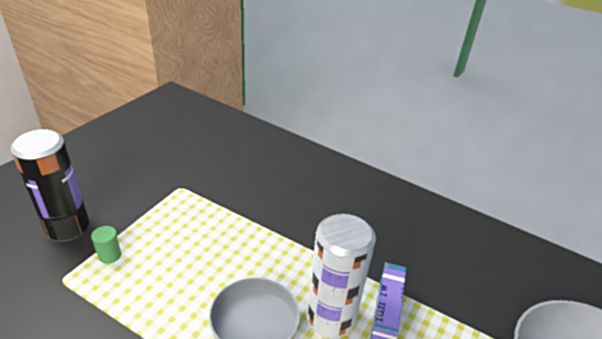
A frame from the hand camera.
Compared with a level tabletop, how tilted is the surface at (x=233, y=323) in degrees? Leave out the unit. 0
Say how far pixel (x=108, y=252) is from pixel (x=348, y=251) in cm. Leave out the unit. 29.4
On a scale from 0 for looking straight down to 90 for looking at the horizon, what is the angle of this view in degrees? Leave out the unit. 52
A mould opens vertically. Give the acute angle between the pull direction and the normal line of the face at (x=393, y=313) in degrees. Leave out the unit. 0
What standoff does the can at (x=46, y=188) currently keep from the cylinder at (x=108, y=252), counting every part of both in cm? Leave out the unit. 4.0
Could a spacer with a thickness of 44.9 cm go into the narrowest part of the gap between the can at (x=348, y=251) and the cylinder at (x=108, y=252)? no
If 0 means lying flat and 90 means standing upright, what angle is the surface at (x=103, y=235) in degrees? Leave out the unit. 1
